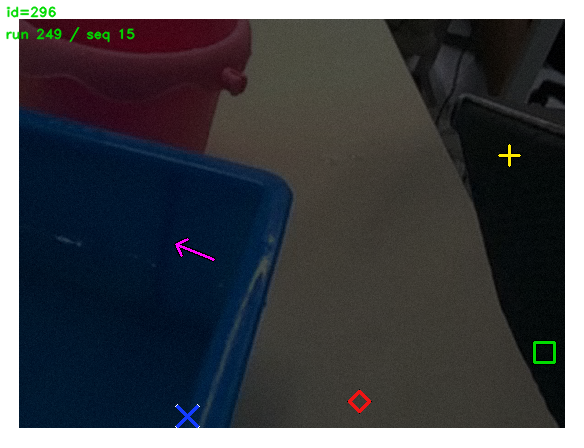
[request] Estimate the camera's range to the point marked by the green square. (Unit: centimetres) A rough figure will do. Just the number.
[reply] 9
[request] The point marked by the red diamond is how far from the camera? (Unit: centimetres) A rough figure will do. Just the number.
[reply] 27
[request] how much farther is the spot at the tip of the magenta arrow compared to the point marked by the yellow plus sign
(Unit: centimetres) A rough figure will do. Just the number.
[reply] 16
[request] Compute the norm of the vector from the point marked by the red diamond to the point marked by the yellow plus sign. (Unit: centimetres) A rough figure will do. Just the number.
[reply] 20
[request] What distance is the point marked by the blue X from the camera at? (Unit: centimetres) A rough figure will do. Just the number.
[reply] 17
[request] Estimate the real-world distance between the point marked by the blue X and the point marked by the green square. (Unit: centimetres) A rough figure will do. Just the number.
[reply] 11
